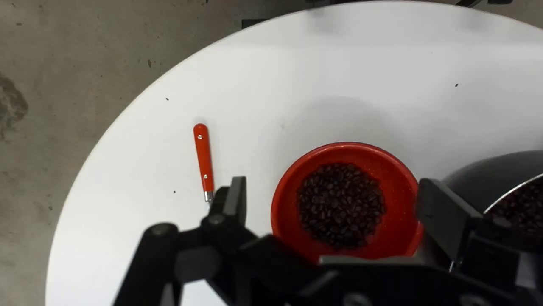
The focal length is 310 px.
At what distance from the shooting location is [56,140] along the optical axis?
48.14 inches

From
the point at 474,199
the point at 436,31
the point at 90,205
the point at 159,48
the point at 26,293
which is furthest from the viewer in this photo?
the point at 26,293

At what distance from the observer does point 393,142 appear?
377mm

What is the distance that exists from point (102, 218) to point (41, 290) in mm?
1284

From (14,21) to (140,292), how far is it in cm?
151.8

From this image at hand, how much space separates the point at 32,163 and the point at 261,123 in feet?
4.197

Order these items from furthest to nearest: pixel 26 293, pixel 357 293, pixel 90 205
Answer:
pixel 26 293, pixel 90 205, pixel 357 293

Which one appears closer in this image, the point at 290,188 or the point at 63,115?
the point at 290,188

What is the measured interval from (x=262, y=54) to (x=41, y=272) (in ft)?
4.901

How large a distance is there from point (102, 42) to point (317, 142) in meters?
1.086

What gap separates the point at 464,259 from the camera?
9.0 cm

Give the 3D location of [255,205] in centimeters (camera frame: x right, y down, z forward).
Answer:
(-2.0, 6.8, 40.5)

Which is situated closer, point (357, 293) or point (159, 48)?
point (357, 293)

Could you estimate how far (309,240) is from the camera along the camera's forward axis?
1.249ft

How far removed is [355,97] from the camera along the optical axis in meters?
0.374

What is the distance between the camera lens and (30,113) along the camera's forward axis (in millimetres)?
1213

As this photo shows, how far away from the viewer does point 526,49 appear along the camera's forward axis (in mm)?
348

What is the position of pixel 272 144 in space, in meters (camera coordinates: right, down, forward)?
(0.002, -0.011, 0.390)

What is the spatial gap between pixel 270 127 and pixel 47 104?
3.919ft

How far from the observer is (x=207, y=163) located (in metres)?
0.391

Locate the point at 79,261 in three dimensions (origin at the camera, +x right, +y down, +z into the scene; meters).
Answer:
(-0.273, 0.154, 0.444)

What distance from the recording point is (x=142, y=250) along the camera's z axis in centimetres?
9.9

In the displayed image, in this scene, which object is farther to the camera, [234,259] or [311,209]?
[311,209]
